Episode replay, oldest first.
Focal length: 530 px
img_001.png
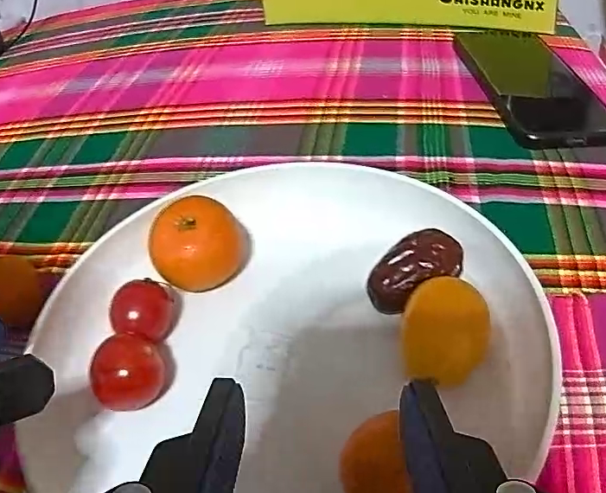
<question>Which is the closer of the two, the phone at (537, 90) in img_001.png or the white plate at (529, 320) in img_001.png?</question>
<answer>the white plate</answer>
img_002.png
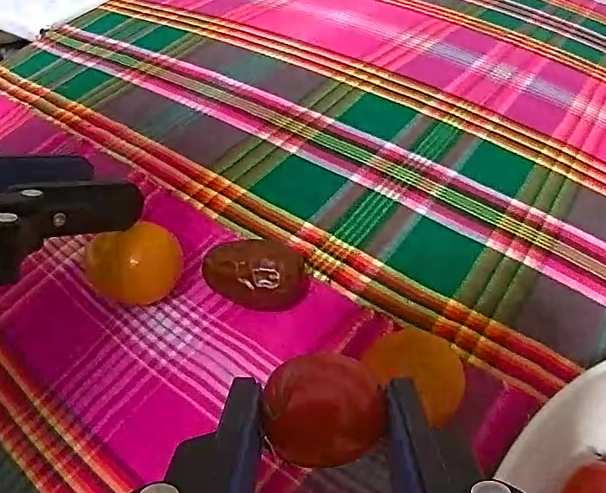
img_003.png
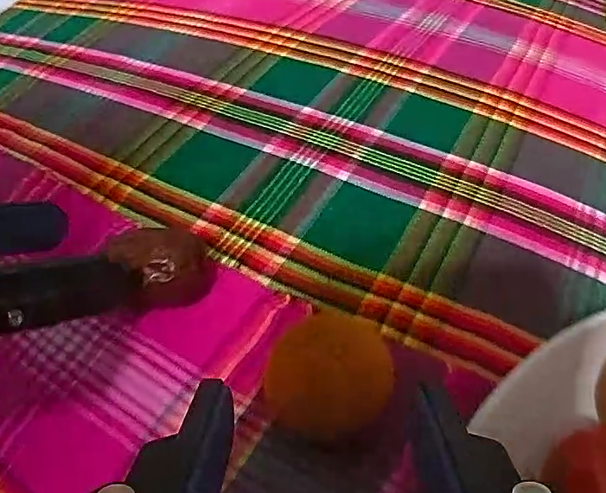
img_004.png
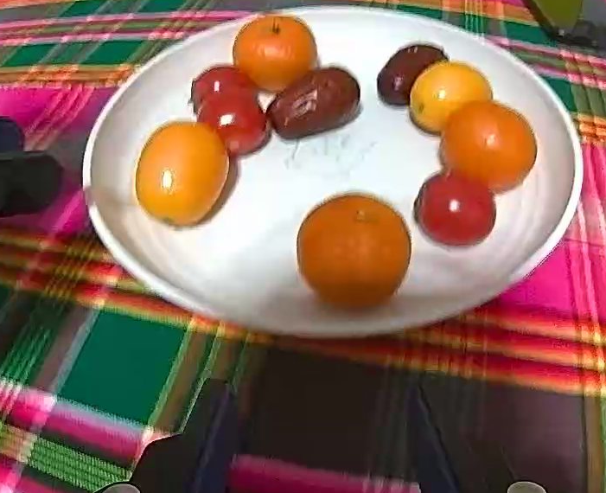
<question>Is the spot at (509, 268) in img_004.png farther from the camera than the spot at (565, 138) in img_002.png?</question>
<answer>no</answer>
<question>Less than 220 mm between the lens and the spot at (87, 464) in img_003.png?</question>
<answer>yes</answer>
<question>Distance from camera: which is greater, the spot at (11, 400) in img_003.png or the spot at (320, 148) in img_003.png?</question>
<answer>the spot at (320, 148) in img_003.png</answer>
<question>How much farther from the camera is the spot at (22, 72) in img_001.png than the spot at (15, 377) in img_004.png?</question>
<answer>332 mm</answer>
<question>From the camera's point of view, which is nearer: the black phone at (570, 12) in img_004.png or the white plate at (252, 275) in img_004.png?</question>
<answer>the white plate</answer>
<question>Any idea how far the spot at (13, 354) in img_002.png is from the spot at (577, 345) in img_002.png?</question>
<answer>about 229 mm</answer>
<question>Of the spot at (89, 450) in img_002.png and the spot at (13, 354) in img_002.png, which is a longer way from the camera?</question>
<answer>the spot at (13, 354) in img_002.png</answer>
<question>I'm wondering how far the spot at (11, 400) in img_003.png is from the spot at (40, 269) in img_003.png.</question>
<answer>about 59 mm</answer>
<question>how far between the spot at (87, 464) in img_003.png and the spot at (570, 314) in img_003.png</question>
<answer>about 167 mm</answer>
